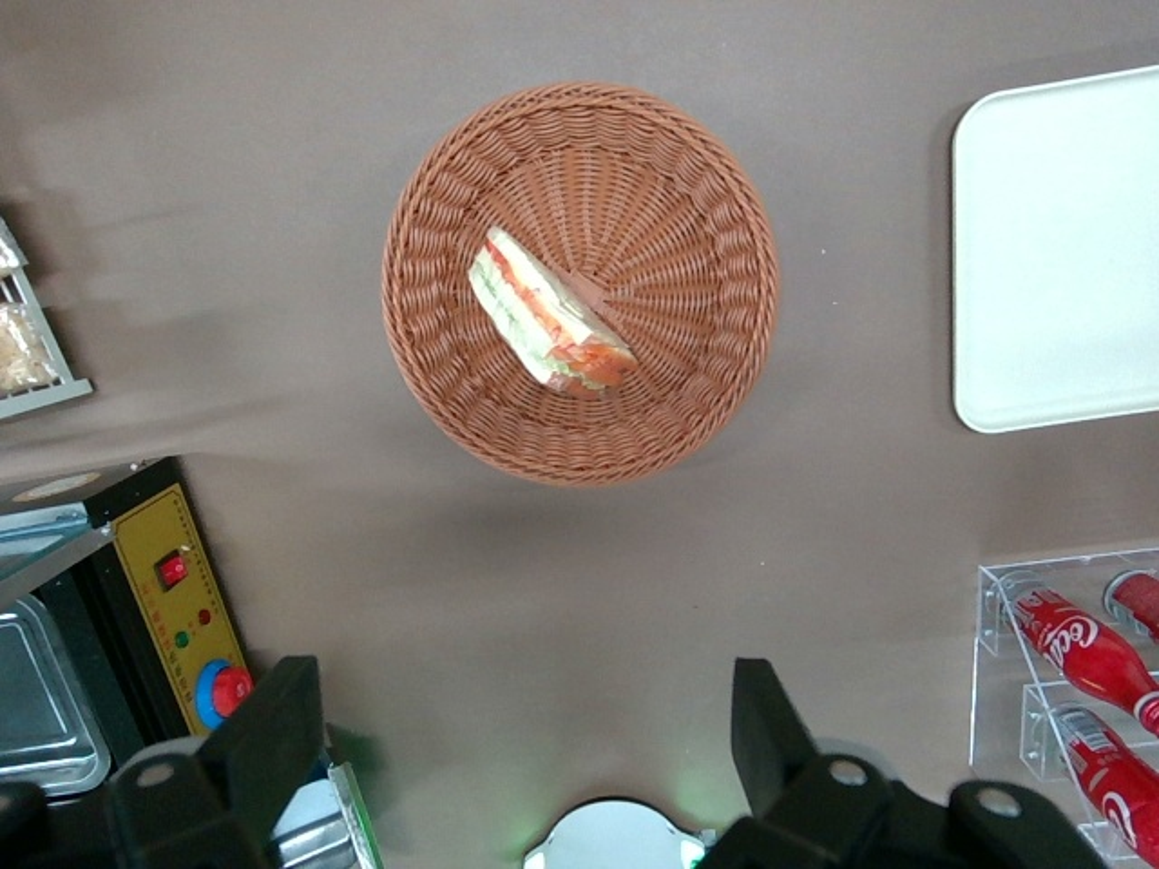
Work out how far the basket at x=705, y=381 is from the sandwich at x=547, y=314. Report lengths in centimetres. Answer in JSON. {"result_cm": 15.3}
